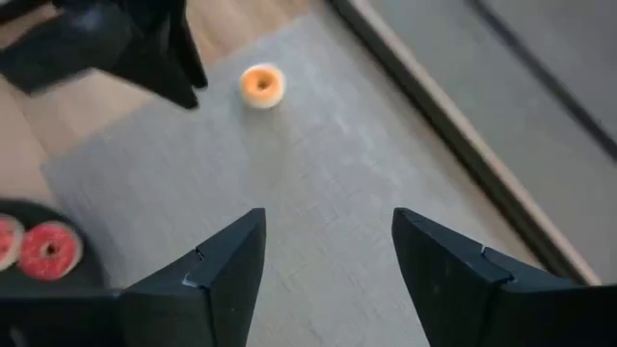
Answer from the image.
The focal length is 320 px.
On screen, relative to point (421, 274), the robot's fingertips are higher.
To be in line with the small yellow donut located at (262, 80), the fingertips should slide 0.059 m to the left.
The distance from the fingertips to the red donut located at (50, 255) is 0.299 m.
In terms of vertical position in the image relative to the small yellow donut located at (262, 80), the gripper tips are further down.
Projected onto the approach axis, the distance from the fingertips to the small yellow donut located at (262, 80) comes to 0.253 m.
